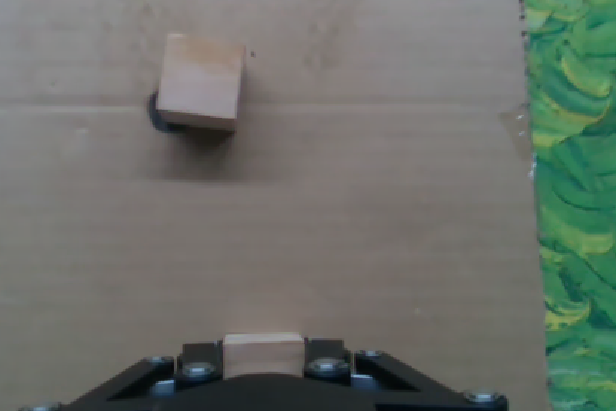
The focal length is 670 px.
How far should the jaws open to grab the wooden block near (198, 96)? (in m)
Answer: I'd say 0.030 meters.
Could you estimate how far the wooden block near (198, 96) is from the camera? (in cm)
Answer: I'd estimate 25.6 centimeters.
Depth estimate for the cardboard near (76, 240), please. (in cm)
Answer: The depth is 27.8 centimeters.
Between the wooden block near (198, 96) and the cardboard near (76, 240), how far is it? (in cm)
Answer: About 8.1 centimeters apart.
